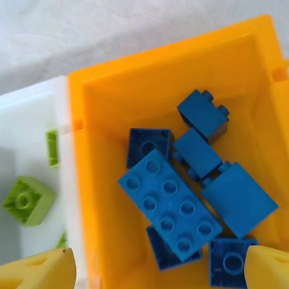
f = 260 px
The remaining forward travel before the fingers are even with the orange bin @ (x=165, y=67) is 4 inches.
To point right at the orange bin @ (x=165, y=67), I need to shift 0 inches to the right and 2 inches up.
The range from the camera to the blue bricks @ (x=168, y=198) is 6 inches.
